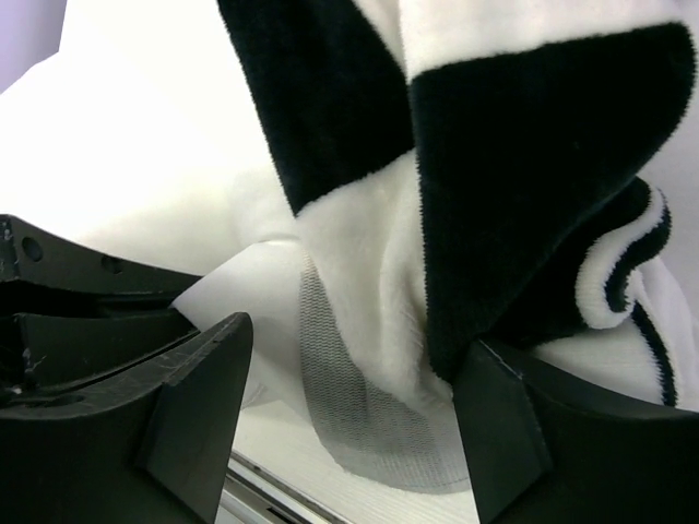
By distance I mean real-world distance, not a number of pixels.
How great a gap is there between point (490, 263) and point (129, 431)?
85 mm

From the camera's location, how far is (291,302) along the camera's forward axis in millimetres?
155

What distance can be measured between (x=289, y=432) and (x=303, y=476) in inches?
1.50

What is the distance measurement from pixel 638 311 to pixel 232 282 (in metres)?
0.135

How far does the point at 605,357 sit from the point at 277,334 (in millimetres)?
106

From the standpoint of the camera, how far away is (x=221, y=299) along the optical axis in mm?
166

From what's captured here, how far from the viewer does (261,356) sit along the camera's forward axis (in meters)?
0.166

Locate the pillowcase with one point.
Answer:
(524, 164)

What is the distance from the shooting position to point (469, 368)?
11.4cm

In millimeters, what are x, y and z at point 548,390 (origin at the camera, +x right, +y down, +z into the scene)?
(37, 22, 77)

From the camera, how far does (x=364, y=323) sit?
5.14 inches

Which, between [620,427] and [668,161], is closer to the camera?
[620,427]

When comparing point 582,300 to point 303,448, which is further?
point 303,448

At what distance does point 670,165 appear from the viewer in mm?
196

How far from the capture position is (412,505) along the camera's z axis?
0.321 meters

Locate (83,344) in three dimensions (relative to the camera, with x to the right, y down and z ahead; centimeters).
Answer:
(-8.1, 2.4, 13.1)

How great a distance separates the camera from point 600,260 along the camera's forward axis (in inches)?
4.38

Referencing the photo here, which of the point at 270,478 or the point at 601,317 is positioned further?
the point at 270,478
